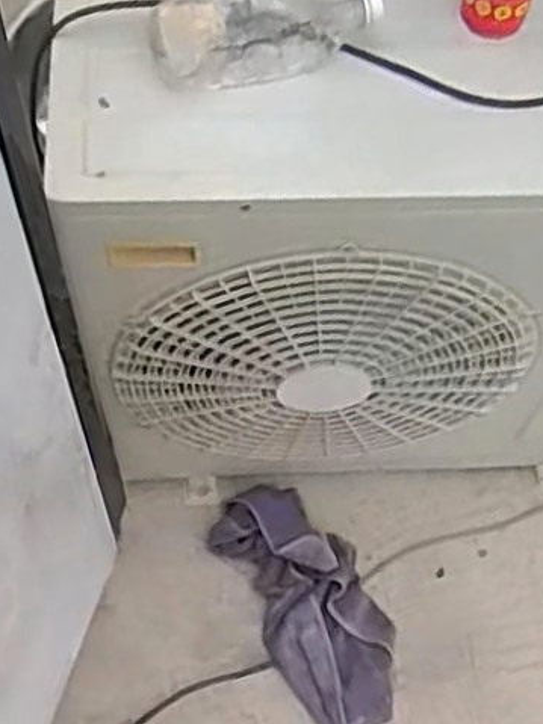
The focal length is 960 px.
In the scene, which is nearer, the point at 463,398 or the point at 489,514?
the point at 463,398

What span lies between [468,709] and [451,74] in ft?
2.806

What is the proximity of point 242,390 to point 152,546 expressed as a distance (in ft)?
1.218

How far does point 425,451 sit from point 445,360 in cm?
28.8

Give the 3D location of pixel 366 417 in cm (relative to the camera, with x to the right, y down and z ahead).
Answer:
(12.3, 7.3, 124.1)

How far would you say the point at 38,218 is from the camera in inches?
36.23

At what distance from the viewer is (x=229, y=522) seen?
1389 mm

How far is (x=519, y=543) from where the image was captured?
1.444 m

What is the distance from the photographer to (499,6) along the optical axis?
0.941 m

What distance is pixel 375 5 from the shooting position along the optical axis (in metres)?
0.944

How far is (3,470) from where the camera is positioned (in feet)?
2.661

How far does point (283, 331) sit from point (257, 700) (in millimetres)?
563

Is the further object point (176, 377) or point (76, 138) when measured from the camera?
point (176, 377)

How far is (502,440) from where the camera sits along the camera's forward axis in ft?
4.456

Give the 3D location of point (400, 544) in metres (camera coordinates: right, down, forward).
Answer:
(0.197, 0.281, 1.457)

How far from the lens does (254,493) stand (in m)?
1.428

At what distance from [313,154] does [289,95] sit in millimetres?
79

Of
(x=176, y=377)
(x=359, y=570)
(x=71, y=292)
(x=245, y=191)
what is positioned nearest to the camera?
(x=245, y=191)

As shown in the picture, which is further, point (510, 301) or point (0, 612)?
point (510, 301)

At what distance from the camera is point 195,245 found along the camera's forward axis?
904 mm

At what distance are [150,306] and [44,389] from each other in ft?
0.596

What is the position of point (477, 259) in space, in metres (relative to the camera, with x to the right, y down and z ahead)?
(0.203, -0.101, 0.955)

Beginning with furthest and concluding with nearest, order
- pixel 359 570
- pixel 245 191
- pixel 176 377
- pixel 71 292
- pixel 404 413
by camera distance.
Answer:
pixel 359 570 → pixel 404 413 → pixel 176 377 → pixel 71 292 → pixel 245 191
